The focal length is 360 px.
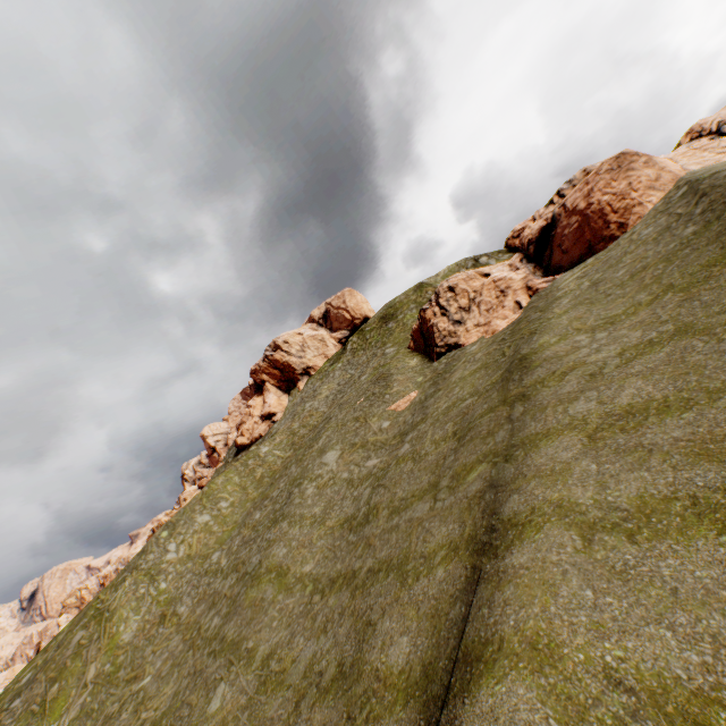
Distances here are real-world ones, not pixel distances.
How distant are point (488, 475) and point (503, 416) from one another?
10.1ft

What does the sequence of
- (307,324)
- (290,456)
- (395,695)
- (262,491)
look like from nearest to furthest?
(395,695) < (262,491) < (290,456) < (307,324)

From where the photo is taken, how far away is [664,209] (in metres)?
19.4

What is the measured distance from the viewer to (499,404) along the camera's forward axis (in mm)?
15070

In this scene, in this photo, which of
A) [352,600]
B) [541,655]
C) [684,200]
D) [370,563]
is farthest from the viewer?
[684,200]

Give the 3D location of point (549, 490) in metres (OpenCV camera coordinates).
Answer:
(4.51, 3.09, 8.78)

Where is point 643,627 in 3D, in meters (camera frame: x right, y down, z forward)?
(4.11, 3.88, 5.32)

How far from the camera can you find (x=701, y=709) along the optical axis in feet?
14.2

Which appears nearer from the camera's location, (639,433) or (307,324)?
(639,433)

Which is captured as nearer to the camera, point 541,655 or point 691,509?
point 541,655

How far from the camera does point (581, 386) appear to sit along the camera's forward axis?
11688 millimetres

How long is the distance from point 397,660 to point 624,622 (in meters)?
5.57

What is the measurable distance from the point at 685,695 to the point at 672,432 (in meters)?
5.17

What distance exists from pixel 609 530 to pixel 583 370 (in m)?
6.82

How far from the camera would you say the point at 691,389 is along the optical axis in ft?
28.3

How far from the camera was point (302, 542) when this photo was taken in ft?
64.5

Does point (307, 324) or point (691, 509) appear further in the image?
point (307, 324)

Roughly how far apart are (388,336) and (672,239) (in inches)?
1428

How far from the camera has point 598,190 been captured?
78.4ft

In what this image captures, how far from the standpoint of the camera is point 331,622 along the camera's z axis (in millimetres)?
12594

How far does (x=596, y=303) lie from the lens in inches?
647

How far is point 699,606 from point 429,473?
1065 centimetres

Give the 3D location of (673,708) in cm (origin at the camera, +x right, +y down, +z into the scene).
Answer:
(380, 423, 444)
